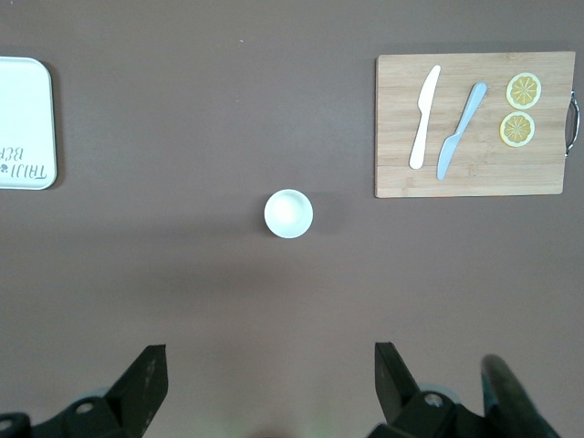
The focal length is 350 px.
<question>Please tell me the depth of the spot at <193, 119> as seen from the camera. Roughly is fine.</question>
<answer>0.61 m</answer>
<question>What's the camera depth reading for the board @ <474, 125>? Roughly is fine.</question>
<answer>0.61 m</answer>
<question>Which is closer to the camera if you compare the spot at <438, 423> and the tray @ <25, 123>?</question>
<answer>the spot at <438, 423></answer>
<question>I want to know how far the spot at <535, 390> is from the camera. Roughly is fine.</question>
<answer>0.69 m</answer>
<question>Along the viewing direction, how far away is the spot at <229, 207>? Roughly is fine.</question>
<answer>0.64 m</answer>
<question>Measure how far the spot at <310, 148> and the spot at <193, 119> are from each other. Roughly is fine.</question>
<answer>0.21 m</answer>
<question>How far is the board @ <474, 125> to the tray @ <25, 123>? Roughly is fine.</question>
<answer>0.78 m</answer>
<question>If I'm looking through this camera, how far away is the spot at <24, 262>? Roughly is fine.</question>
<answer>0.65 m</answer>
